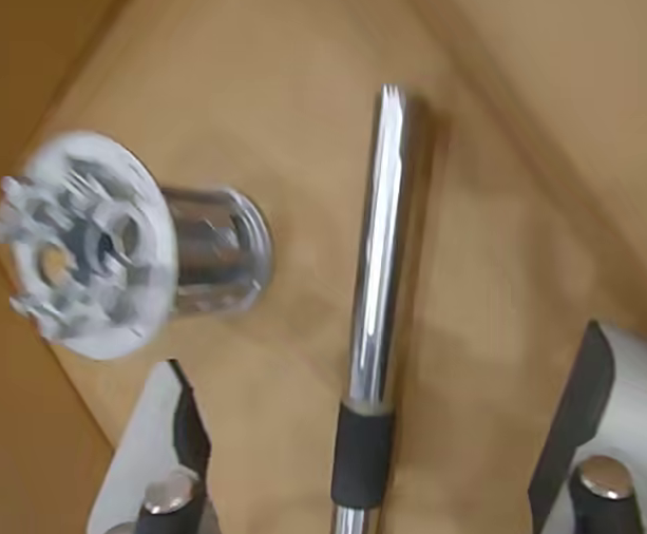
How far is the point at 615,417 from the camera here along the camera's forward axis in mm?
77

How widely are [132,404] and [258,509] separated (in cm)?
6.8

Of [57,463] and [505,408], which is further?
[57,463]

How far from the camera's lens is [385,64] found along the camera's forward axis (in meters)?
0.150

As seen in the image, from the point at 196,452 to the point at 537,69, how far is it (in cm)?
8.9

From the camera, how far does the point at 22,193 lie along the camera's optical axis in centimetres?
14.8

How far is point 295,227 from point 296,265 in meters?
0.012

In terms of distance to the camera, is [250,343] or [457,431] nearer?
[457,431]

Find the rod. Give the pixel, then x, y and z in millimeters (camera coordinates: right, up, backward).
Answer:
[378, 247], at (14, 4, -138)

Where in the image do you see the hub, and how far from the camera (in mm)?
(98, 258), 141 mm

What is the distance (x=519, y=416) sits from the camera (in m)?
0.134

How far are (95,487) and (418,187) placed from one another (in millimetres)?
171

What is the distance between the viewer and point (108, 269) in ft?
0.458

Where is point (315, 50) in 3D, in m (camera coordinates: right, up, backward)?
(-0.003, 0.065, -0.161)

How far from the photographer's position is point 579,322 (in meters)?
0.125

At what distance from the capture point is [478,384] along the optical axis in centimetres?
14.0

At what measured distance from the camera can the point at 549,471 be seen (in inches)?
3.33

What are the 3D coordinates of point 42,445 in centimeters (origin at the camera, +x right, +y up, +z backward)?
(-10.7, -6.9, -20.3)

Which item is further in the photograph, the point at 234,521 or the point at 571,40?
the point at 234,521
